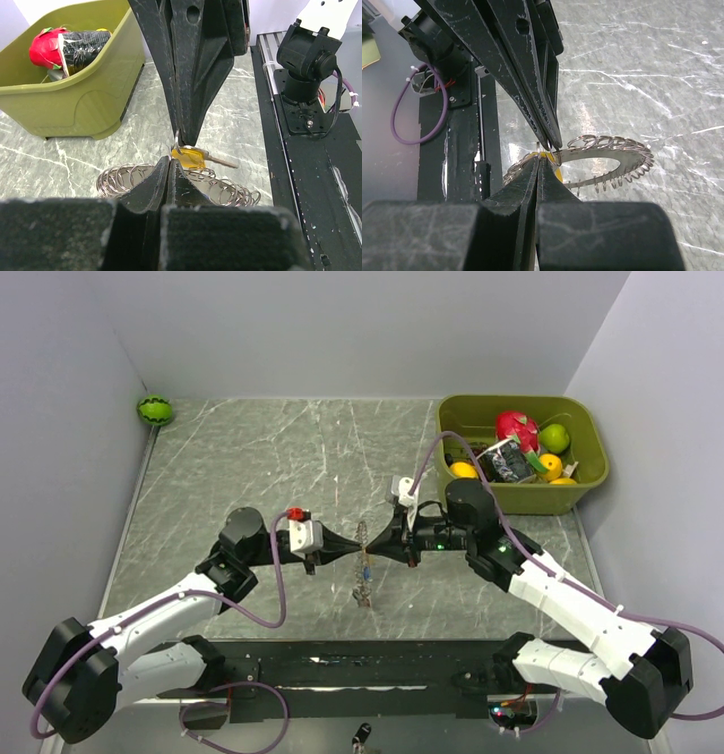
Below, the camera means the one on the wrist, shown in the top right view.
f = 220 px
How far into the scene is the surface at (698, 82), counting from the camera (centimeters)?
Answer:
It's 40.8 cm away.
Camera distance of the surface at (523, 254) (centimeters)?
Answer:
The camera is 6.8 cm from the surface at (523, 254).
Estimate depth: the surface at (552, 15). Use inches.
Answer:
I'd estimate 6.2 in.
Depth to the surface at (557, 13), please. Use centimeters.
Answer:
Its depth is about 52.7 cm.
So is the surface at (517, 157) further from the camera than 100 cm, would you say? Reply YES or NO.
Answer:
NO
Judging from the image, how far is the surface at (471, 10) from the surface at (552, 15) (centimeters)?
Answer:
Approximately 6.2 cm.
